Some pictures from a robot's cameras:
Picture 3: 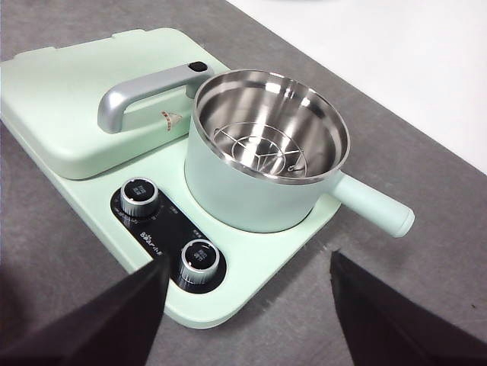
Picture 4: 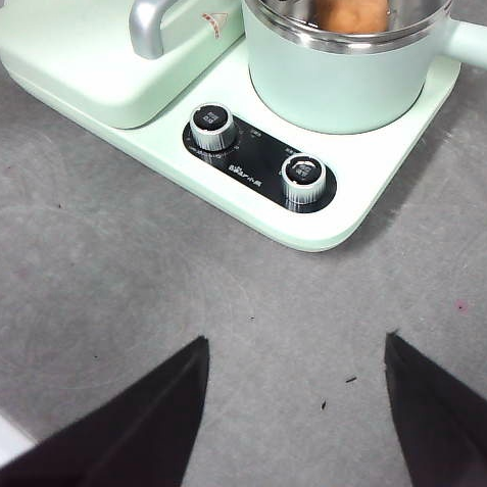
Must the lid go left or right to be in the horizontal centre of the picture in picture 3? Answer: right
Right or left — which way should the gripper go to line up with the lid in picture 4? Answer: left
